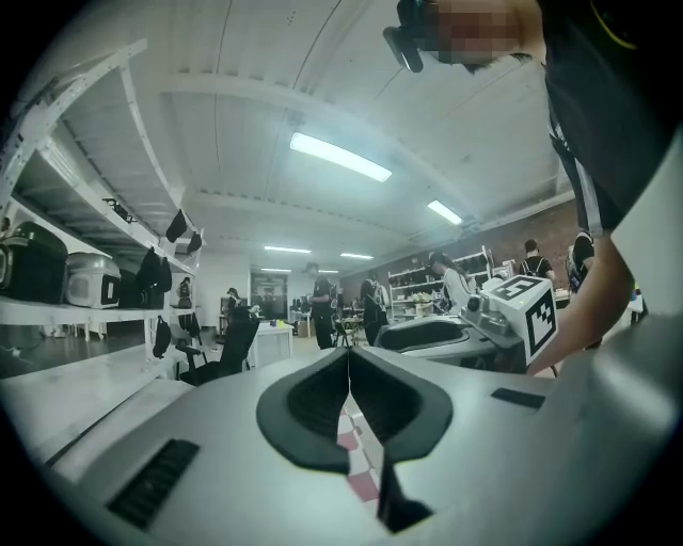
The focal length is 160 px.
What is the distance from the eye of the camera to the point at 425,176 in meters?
1.981

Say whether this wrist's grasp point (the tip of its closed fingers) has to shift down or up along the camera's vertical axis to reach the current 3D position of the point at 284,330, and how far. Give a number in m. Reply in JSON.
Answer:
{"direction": "down", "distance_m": 0.781}

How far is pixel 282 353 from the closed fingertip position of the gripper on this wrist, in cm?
320.6

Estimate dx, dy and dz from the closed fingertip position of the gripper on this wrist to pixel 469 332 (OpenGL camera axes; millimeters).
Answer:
(133, -16, -38)

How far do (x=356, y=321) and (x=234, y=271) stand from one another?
399.4 centimetres

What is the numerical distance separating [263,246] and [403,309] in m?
4.512

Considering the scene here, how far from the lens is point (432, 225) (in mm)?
3792

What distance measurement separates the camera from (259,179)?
6.774 ft

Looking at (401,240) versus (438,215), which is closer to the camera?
(438,215)

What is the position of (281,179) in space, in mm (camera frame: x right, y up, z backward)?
(-935, 1369, -2135)

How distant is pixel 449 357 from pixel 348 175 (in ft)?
8.288

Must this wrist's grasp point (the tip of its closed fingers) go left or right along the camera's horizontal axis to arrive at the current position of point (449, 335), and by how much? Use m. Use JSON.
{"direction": "right", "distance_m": 0.121}

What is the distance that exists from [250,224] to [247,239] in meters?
0.916

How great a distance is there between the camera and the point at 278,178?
2100 mm

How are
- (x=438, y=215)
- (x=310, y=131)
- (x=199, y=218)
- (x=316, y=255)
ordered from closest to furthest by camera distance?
(x=310, y=131) < (x=199, y=218) < (x=438, y=215) < (x=316, y=255)

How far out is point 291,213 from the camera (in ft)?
9.400

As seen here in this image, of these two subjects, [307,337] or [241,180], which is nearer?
[241,180]

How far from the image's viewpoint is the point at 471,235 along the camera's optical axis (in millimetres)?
3375

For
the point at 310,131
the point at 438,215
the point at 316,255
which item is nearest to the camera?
the point at 310,131

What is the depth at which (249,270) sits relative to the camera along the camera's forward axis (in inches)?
177.12

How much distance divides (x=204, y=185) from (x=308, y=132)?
1862mm

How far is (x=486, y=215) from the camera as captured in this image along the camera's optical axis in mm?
3076

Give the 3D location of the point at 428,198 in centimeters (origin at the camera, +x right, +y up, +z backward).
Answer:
(159.5, 136.2, -268.7)

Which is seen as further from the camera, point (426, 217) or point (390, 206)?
point (426, 217)

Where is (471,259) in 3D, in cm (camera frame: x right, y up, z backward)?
(284.0, 25.2, -304.8)

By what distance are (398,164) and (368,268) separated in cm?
354.6

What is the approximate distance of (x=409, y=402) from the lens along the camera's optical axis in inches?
2.29
